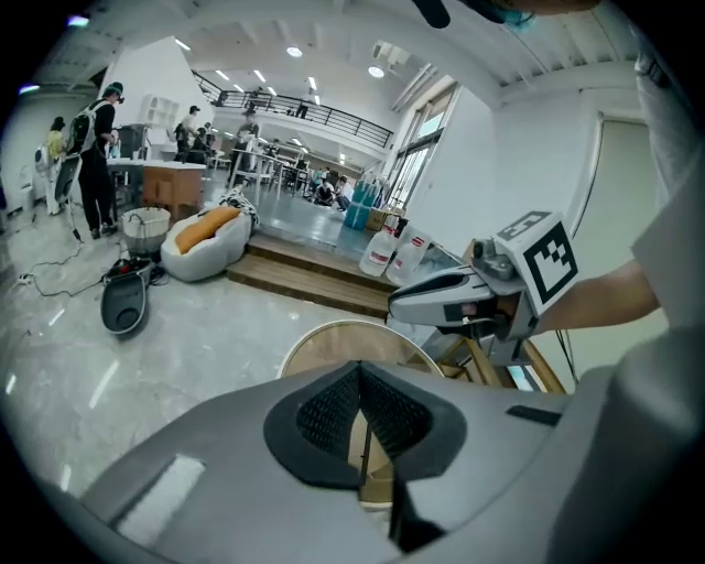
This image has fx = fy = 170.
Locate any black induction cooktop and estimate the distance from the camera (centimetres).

not in this picture

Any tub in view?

yes

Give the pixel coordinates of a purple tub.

not in view

